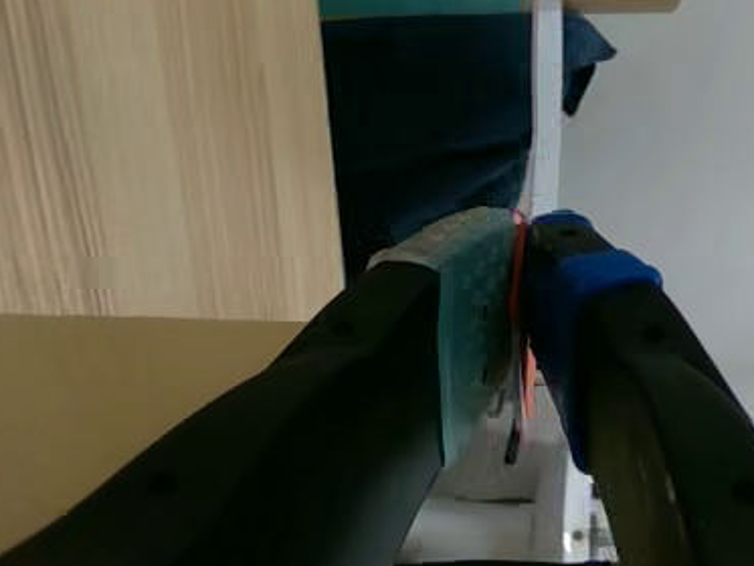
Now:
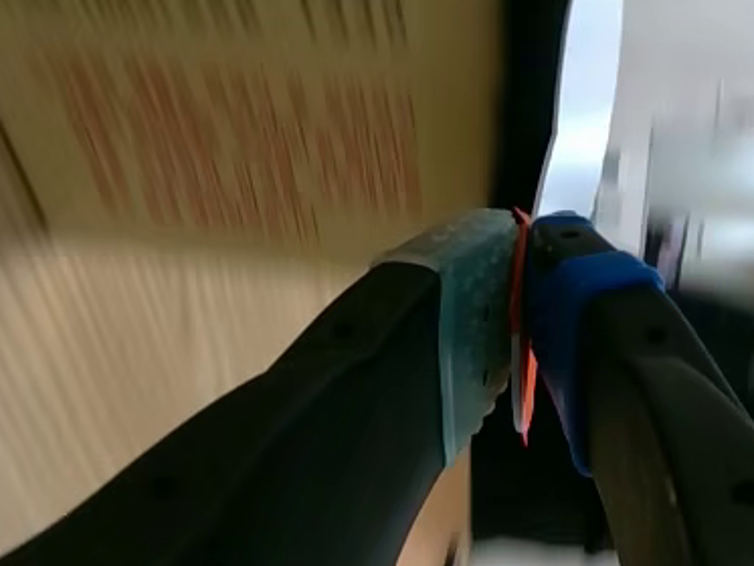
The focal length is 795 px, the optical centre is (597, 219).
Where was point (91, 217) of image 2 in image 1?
out of view
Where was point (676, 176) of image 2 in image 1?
hidden
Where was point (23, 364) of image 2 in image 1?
out of view
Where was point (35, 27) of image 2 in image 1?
out of view
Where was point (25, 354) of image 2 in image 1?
out of view
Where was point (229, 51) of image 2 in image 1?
out of view
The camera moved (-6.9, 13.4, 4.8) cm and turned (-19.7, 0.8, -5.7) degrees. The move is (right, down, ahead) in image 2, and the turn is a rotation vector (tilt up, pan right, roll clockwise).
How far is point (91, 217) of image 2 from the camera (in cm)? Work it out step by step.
In image 1: out of view, so can't triangulate
Depth ~ 15.9 cm
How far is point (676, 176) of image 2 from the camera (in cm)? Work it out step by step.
In image 1: hidden, so can't triangulate
Depth ~ 256.1 cm
